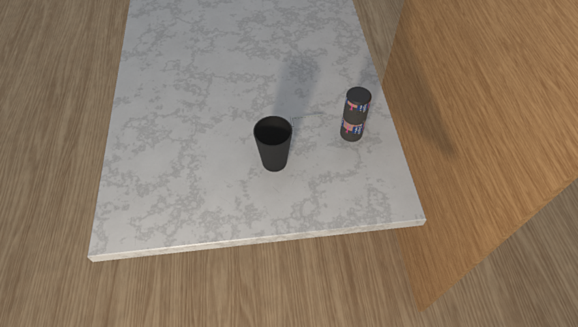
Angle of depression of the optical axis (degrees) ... 57
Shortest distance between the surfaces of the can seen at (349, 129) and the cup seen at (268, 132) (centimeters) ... 13
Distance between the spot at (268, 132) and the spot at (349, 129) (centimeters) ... 18
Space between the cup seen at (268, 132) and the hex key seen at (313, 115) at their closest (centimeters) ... 8
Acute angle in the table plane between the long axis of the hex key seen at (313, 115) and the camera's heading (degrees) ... 82
